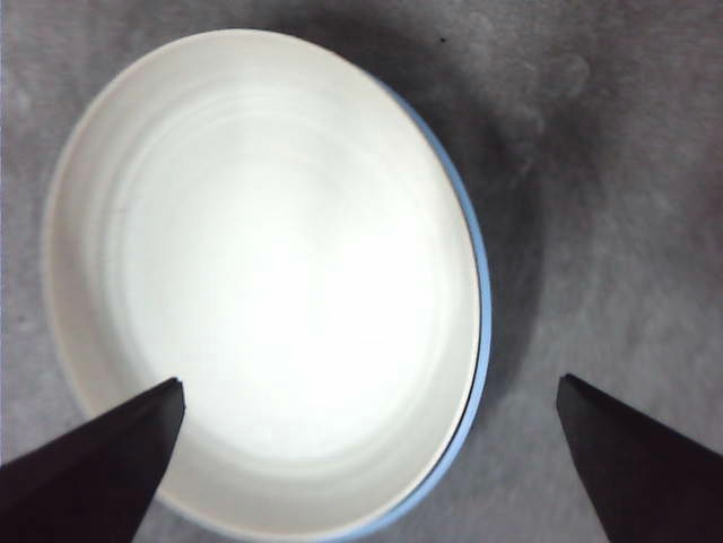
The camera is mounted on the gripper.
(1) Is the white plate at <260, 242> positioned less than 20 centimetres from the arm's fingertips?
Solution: Yes.
